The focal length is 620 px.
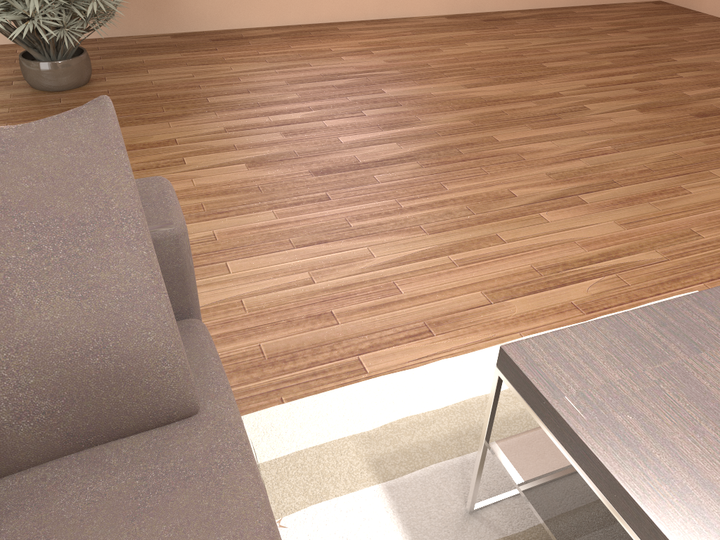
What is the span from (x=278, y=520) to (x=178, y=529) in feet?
2.26

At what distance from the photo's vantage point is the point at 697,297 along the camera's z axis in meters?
1.43

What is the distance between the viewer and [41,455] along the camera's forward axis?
38.1 inches

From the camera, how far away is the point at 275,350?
2.06 metres

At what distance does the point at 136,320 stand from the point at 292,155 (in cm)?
242

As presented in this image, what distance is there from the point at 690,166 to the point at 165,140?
2.85 m

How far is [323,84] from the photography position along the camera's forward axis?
4.28 m

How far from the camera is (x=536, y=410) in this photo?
1.19m

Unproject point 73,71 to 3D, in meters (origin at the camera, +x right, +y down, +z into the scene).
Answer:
(-1.82, -1.26, 3.96)

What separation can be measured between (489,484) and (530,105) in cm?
302

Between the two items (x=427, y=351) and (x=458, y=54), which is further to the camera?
(x=458, y=54)

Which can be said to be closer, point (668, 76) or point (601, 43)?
point (668, 76)

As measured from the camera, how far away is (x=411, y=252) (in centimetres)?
257

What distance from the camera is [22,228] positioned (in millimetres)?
950

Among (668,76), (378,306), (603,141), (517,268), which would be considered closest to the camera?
(378,306)

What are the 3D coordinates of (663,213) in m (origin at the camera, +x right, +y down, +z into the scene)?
(1.42, -0.26, 2.91)

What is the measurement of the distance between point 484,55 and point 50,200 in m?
4.54

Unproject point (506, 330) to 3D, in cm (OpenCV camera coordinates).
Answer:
(51, 21, 218)

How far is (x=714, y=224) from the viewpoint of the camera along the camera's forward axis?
9.32 feet

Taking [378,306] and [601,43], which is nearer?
[378,306]

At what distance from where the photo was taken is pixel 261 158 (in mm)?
3269

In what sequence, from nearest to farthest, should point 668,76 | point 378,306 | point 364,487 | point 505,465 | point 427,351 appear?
point 505,465
point 364,487
point 427,351
point 378,306
point 668,76

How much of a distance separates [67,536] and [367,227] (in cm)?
198
